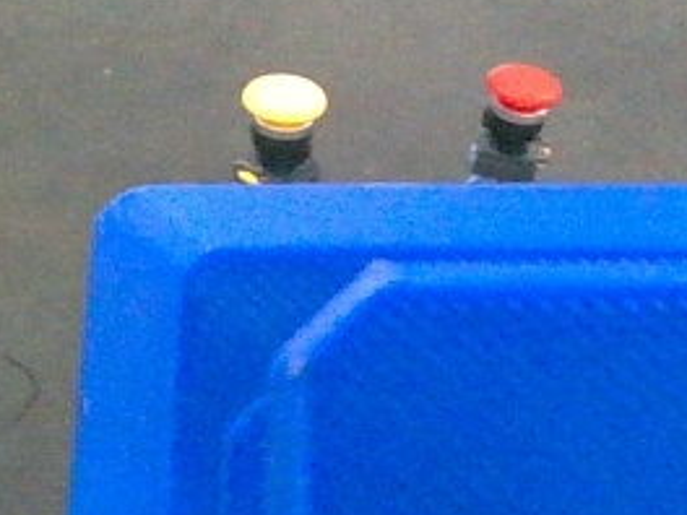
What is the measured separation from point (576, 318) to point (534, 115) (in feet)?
1.608

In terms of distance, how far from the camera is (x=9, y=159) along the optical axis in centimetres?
58.1

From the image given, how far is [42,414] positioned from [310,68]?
350 millimetres

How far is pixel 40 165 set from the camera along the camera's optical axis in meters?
0.579

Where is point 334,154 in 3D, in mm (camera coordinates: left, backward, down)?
(5, -617, -61)

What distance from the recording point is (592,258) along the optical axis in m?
0.066

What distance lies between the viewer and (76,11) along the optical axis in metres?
0.737

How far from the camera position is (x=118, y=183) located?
1.876 ft

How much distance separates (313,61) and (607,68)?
0.218 m

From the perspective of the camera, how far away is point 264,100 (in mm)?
501

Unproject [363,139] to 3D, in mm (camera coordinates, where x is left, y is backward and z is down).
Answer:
(-12, -637, -72)

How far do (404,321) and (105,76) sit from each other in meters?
0.636

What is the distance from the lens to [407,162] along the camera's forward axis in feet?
2.042

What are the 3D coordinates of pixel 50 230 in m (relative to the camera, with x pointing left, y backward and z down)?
(0.149, -0.534, -0.014)

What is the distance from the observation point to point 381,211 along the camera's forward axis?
0.068 meters

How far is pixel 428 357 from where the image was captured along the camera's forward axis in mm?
63
